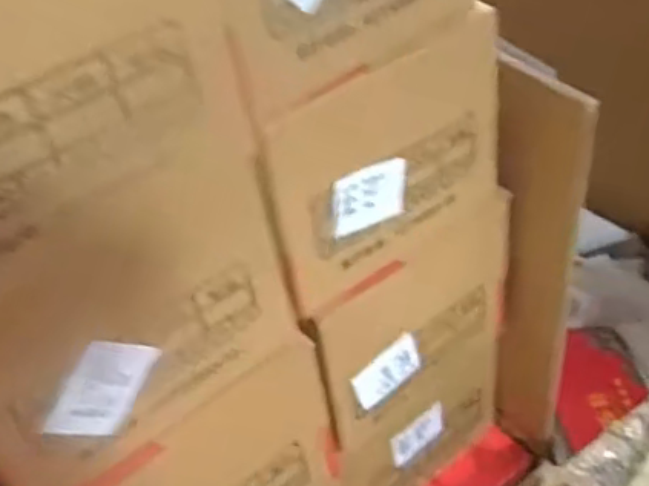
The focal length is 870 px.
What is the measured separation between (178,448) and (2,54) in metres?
0.19

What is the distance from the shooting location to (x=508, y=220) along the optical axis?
1.545 ft

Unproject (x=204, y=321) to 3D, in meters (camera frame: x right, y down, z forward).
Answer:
(-0.044, 0.031, 0.352)

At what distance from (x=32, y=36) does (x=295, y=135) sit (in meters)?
0.12

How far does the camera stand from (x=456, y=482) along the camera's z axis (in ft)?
1.92

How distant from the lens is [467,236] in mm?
458

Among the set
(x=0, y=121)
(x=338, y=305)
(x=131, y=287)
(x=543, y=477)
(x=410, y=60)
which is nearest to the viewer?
(x=0, y=121)

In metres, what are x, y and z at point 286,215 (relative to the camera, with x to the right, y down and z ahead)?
(-0.014, -0.011, 0.367)

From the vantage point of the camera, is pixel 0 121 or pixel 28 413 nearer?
pixel 0 121

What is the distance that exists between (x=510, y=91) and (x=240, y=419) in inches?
7.89

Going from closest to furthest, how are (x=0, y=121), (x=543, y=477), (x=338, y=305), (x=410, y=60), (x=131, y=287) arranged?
(x=0, y=121)
(x=131, y=287)
(x=410, y=60)
(x=338, y=305)
(x=543, y=477)

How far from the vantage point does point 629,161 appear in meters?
1.07

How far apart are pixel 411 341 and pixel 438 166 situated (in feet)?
0.33

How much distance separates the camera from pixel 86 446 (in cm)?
34.5

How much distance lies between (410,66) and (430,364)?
188 millimetres

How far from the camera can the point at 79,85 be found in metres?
0.26

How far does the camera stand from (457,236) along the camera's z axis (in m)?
0.45

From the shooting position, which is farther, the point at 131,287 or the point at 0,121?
the point at 131,287

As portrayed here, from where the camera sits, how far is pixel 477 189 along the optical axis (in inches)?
17.49

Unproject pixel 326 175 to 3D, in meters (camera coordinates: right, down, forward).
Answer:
(0.003, -0.028, 0.369)

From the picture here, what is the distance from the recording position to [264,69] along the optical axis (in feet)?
1.07

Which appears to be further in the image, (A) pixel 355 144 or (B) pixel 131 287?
(A) pixel 355 144

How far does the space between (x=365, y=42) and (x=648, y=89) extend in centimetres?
80.5
